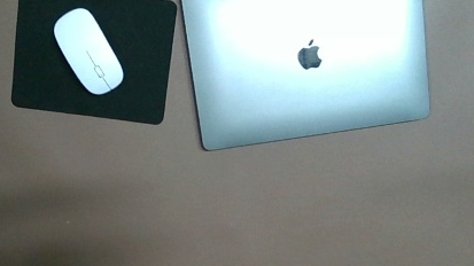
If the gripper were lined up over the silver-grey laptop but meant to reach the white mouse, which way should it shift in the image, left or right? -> left
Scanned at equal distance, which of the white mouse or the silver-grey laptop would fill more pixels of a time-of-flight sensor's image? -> the silver-grey laptop
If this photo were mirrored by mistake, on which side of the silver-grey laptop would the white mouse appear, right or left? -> right
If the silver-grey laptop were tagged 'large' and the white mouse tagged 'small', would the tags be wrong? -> no
